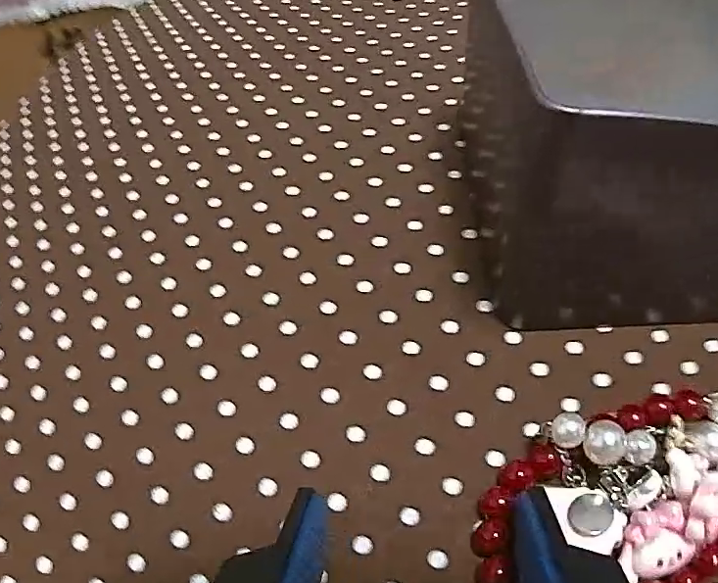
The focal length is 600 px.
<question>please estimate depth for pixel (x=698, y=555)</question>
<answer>Around 10.6 cm.</answer>
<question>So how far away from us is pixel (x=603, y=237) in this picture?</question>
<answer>Around 12.7 cm.</answer>
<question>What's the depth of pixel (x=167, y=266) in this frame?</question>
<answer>Around 18.2 cm.</answer>
